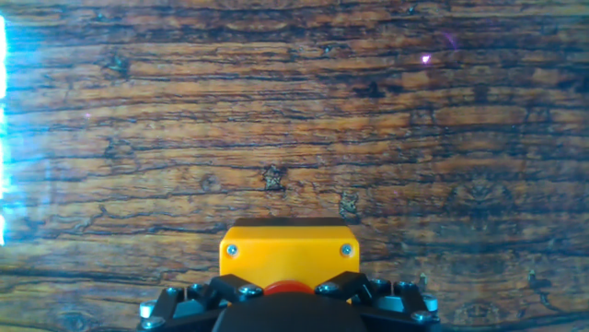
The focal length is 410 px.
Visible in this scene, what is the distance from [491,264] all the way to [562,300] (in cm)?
8.0

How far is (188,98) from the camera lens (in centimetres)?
38.9

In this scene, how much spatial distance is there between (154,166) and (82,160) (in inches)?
2.62

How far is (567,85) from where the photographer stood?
1.286 ft

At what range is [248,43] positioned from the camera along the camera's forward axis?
386 mm

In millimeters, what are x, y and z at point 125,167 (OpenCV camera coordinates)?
(-162, 5, 392)

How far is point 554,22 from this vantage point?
1.273 ft

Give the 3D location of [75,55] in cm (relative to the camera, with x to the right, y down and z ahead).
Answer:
(-20.4, -9.8, 38.4)

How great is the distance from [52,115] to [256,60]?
0.196 meters

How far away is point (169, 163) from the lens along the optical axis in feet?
1.288

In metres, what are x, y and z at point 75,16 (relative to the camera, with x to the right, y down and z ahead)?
(-0.203, -0.133, 0.382)

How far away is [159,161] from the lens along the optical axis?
0.392m

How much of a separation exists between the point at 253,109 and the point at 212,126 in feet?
0.139

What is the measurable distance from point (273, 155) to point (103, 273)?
0.198 meters

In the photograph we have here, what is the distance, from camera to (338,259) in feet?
0.626

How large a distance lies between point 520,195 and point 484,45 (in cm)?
14.5

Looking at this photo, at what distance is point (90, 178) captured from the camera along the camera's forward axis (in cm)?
39.3

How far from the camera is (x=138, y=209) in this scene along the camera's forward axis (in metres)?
0.395
